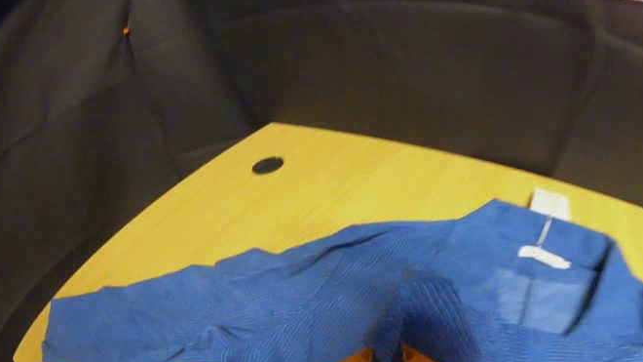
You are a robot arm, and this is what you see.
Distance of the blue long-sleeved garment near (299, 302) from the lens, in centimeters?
25.9 cm
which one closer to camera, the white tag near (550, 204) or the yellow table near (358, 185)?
the white tag
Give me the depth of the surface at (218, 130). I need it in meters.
0.705 m
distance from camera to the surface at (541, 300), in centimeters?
20.0 cm
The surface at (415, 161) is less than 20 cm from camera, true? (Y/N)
N
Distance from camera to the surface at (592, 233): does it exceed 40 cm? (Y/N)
N
